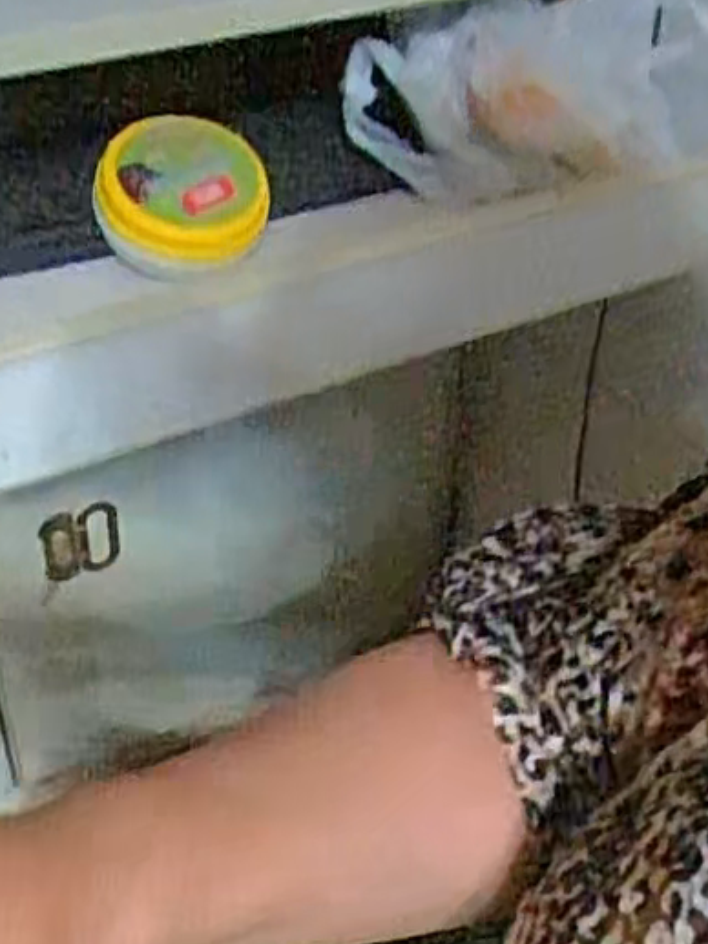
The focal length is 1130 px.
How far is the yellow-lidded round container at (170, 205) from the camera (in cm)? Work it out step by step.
Edge pixels: (91, 196), (272, 196)
Real size ≈ 9.9 cm
Apparent size = 272 - 91 = 181 px
Depth = focal length · real size / apparent size = 1130 · 9.9 / 181 = 61.8 cm
